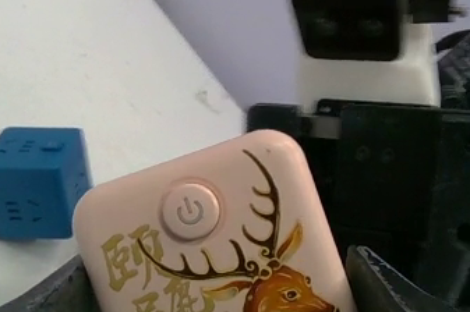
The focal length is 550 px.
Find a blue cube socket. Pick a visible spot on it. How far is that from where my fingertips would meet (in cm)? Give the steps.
Where the fingertips would meet: pixel (231, 255), depth ~ 14.8 cm
Blue cube socket: pixel (31, 174), depth ~ 35.1 cm
Forward = object depth - fingertip depth = 35.1 - 14.8 = 20.3 cm
Right of the fingertips ~ -14.1 cm
Down from the fingertips ~ -1.9 cm
Straight-line distance = sqrt(forward**2 + right**2 + down**2) = sqrt(20.3**2 + (-14.1)**2 + (-1.9)**2) = 24.8 cm
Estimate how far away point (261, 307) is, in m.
0.12
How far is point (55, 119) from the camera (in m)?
0.52
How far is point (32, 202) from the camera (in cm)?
36.2
